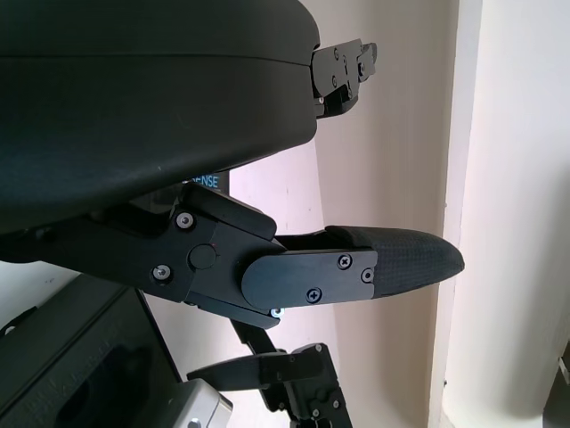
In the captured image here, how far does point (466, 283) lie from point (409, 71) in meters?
0.304

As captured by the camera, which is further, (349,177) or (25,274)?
(349,177)

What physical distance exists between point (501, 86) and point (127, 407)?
0.442 metres

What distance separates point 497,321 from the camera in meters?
0.509

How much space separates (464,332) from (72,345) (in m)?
0.562

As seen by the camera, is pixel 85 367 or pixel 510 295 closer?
pixel 85 367

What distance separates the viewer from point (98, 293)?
0.461 ft

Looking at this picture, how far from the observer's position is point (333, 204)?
1.703 ft

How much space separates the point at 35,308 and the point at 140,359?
46 mm

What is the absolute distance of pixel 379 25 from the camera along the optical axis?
39.4 cm

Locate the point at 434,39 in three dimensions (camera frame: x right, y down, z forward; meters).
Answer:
(0.164, -0.189, 0.379)

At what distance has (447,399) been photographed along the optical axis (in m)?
0.611

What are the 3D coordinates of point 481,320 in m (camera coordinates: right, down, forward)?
(0.294, 0.161, 0.517)

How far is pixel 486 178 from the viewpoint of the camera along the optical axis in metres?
0.426

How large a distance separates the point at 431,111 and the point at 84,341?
1.365 ft

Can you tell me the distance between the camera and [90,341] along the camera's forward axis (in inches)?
4.98

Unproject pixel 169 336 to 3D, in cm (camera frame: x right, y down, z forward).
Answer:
(-7.2, 7.8, 22.0)

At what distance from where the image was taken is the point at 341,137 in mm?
469

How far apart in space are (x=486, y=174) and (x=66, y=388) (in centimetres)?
45.7

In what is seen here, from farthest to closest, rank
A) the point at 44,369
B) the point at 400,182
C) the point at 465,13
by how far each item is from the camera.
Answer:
the point at 400,182 > the point at 465,13 > the point at 44,369

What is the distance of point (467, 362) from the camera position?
1.837ft

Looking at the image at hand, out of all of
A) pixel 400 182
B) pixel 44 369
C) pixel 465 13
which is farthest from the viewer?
pixel 400 182

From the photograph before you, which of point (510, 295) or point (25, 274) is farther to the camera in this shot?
point (510, 295)
